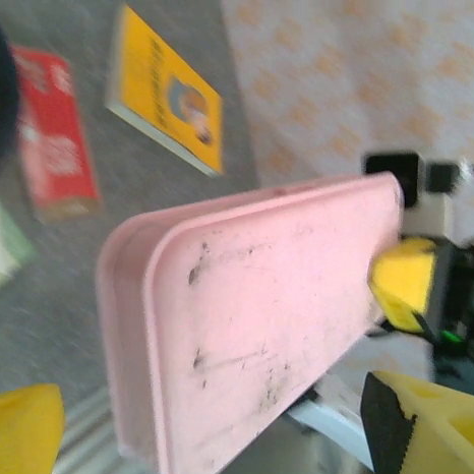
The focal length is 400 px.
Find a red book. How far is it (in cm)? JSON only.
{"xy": [53, 133], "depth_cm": 38.6}
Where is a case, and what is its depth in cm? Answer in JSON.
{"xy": [261, 306], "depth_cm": 13.8}
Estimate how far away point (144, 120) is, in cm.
48.2
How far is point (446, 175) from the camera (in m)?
0.27
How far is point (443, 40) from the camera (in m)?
0.60
